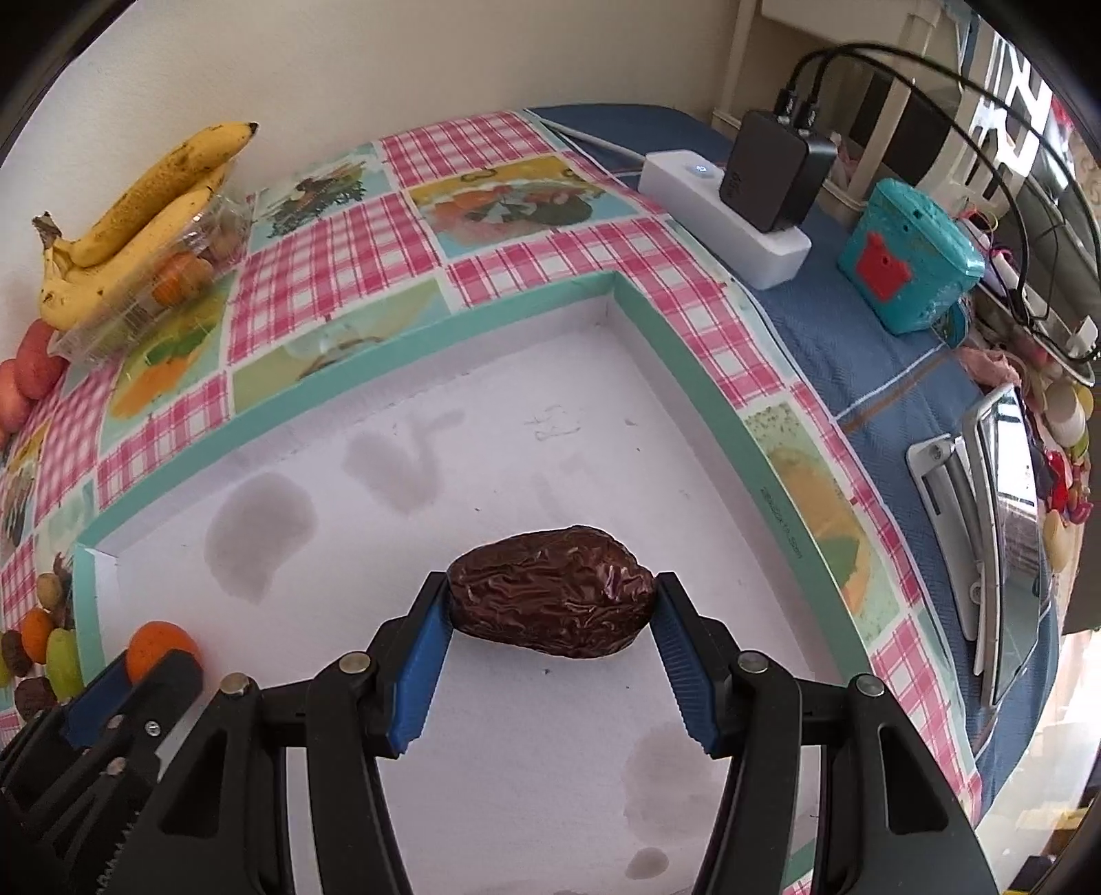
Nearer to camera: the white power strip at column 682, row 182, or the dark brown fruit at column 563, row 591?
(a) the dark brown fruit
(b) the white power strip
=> a
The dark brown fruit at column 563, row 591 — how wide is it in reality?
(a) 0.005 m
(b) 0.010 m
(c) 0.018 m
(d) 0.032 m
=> d
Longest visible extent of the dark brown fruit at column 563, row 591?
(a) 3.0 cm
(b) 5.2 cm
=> b
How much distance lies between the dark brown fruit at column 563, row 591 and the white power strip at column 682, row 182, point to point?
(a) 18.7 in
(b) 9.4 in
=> b
